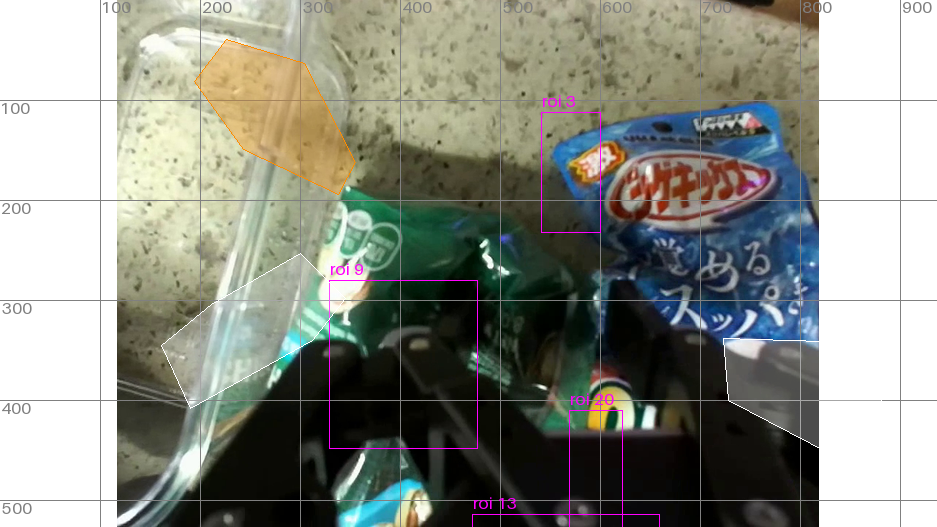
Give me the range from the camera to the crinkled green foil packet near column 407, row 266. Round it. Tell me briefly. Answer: Around 6 inches.
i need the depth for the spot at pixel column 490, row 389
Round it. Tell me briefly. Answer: Roughly 4 inches from the viewpoint.
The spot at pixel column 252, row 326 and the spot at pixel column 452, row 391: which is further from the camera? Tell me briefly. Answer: The spot at pixel column 252, row 326 sits farther back.
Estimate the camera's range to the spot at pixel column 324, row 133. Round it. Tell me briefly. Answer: Looks like 9 inches.
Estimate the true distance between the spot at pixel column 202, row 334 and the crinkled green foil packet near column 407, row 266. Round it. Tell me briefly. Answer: The distance is about 5 inches.
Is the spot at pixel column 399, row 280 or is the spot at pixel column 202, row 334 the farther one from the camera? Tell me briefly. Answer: The spot at pixel column 202, row 334.
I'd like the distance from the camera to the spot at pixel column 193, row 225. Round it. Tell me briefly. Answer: I'd estimate 9 inches.
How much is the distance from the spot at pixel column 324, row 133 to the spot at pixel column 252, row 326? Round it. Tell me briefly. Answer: Just about 3 inches.
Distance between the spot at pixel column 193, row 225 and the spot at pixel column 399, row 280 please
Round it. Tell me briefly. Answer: Roughly 5 inches in a straight line.
